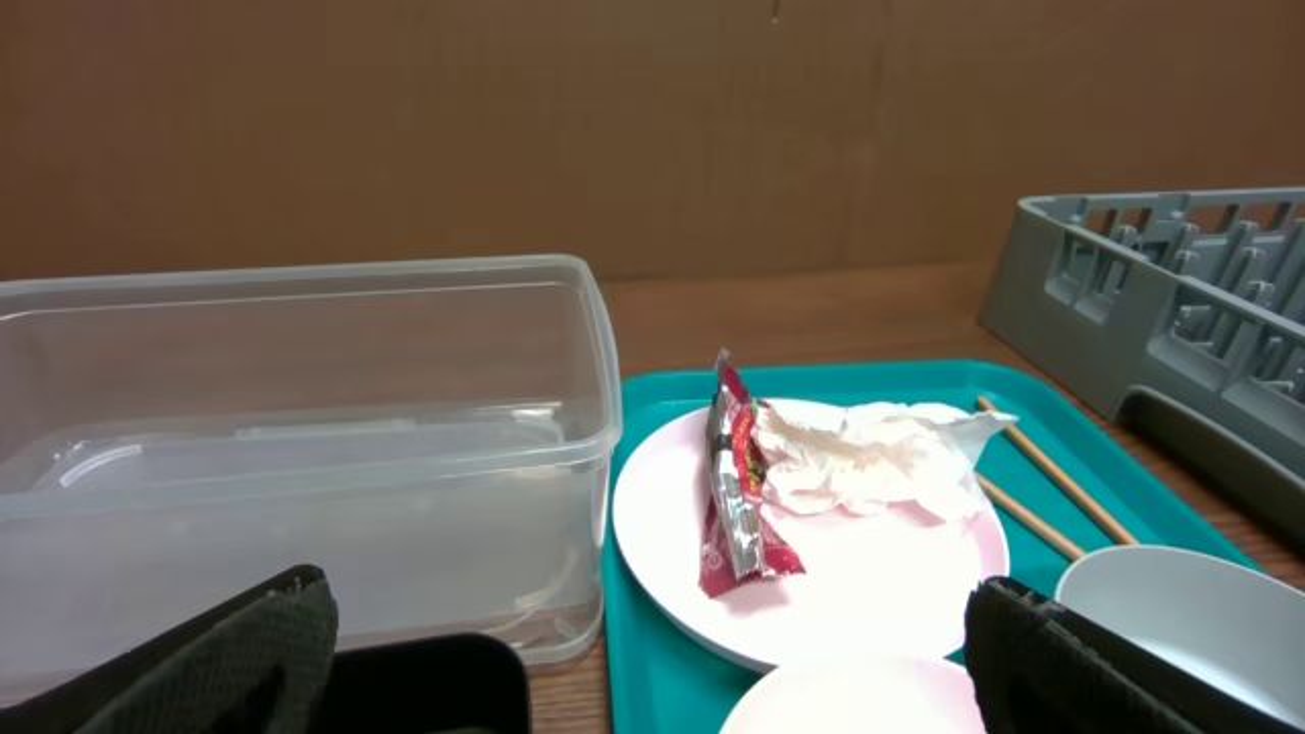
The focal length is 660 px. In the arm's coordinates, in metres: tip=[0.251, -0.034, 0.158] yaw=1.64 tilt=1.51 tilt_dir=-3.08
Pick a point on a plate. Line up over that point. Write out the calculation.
Plate: pixel (857, 582)
Where the gripper would land: below the image
Offset right in the image ~ 0.101 m
Offset up in the image ~ 0.152 m
Image right, in the arm's axes = (cos(yaw), sin(yaw)) = (cos(1.64), sin(1.64)) = (-0.069, 0.998)
Image up, in the arm's axes = (-sin(yaw), cos(yaw)) = (-0.998, -0.069)
Move = offset right * image right + offset up * image up = 0.101 * (-0.069, 0.998) + 0.152 * (-0.998, -0.069) = (-0.159, 0.090) m
Target = tip + move = (0.251, -0.034) + (-0.159, 0.090) = (0.092, 0.056) m
Distance to move = sqrt((-0.159)**2 + 0.090**2) = 0.183 m
Lined up to begin with (within 0.02 m)? 0.183 >= 0.02, so no
